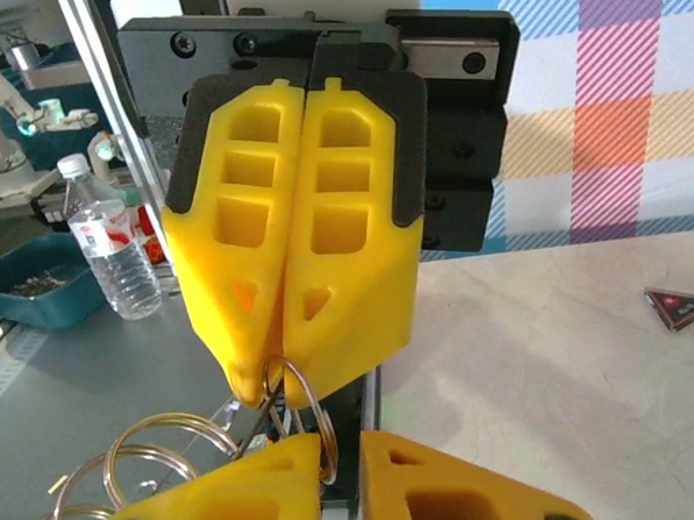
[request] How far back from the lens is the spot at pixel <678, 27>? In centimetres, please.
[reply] About 60.4 cm.
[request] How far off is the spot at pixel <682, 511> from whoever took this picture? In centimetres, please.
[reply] About 39.0 cm from the camera.
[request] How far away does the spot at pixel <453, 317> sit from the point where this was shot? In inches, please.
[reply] The depth is 24.2 in.
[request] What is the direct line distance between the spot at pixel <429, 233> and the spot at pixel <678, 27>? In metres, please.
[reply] Looks like 0.611 m.
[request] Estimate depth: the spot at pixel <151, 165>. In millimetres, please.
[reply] The spot at pixel <151, 165> sits about 718 mm away.
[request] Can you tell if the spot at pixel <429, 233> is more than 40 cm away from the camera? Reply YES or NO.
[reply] NO.
